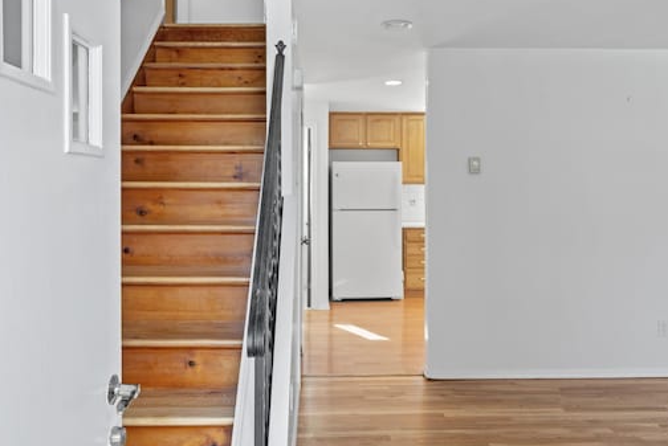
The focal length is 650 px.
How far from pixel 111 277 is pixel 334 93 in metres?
5.26

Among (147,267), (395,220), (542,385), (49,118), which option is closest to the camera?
(49,118)

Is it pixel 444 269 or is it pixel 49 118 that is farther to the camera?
pixel 444 269

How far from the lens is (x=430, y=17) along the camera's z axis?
363 cm

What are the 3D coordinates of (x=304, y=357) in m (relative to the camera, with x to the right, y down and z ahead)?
(-0.23, 1.04, 5.03)

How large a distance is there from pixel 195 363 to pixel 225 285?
0.35 metres

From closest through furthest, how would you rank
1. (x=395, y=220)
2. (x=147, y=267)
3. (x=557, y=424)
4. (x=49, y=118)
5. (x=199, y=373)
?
1. (x=49, y=118)
2. (x=199, y=373)
3. (x=147, y=267)
4. (x=557, y=424)
5. (x=395, y=220)

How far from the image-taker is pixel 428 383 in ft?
14.4

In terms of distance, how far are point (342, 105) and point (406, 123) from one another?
0.97 meters

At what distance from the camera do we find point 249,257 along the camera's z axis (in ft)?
9.23

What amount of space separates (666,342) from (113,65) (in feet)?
14.5

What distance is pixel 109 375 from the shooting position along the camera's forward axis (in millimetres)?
1172

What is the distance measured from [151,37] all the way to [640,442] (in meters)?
3.62

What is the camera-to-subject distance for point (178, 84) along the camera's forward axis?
12.4 feet

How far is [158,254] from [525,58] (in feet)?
9.61

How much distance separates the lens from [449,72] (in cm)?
443

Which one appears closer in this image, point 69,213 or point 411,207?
point 69,213

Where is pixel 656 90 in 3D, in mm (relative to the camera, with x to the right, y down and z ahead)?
(2248, -924, 4525)

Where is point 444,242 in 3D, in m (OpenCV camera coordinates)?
(0.75, 0.13, 4.44)

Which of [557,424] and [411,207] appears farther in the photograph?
[411,207]

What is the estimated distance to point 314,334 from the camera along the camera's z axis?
5.79 metres

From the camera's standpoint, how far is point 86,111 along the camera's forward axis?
109cm

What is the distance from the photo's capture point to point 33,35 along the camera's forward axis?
2.93 ft
